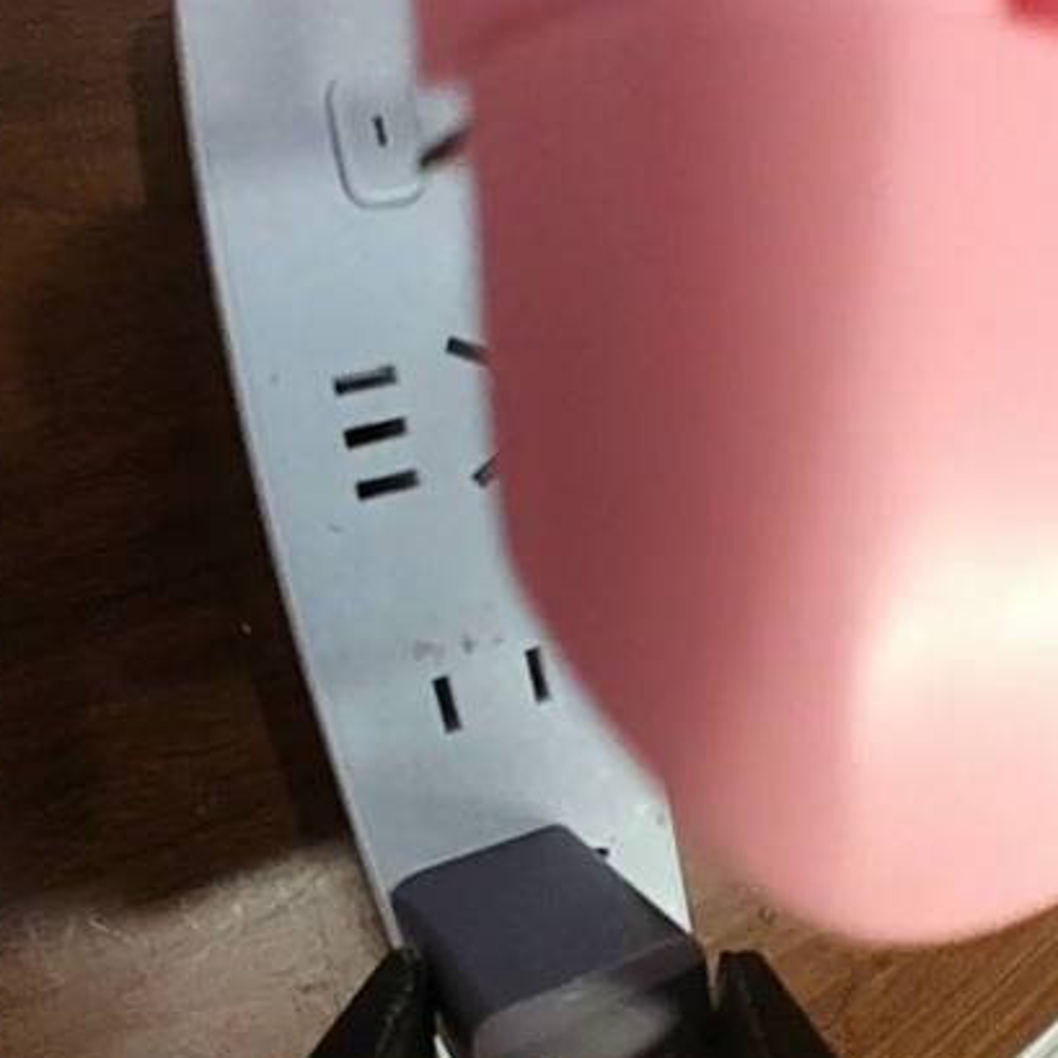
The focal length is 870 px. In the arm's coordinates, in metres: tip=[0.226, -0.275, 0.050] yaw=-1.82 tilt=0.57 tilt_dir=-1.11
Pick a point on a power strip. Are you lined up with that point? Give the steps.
Power strip: pixel (464, 733)
Spot straight below the gripper: (572, 990)
Error right in the image ≈ -0.005 m
Error up in the image ≈ 0.028 m
Image right, in the arm's axes = (cos(yaw), sin(yaw)) = (cos(-1.82), sin(-1.82)) = (-0.247, -0.969)
Image up, in the arm's axes = (-sin(yaw), cos(yaw)) = (0.969, -0.247)
Move = error right × image right + error up × image up = -0.005 × (-0.247, -0.969) + 0.028 × (0.969, -0.247) = (0.028, -0.002) m
Goal = tip + move = (0.226, -0.275) + (0.028, -0.002) = (0.254, -0.277) m
Length of the move = √(0.028² + (-0.002)²) = 0.028 m
Lined up (within 0.02 m)? 0.028 ≥ 0.02, so no
